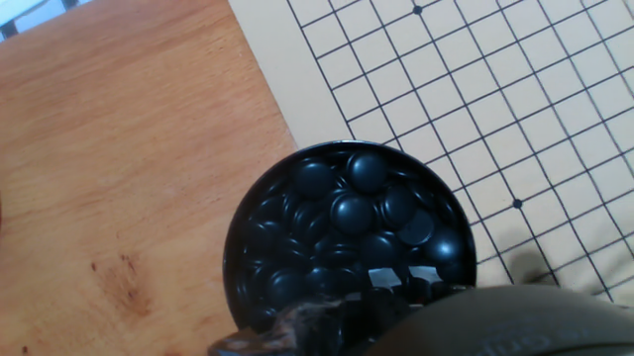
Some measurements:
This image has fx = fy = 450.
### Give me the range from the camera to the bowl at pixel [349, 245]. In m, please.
0.24 metres.

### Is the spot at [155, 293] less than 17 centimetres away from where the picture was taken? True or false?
False.

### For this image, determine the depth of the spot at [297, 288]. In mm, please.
236 millimetres.

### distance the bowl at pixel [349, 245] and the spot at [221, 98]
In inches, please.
5 inches.

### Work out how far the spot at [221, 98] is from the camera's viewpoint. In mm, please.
286 millimetres.

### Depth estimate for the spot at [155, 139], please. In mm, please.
285 millimetres.

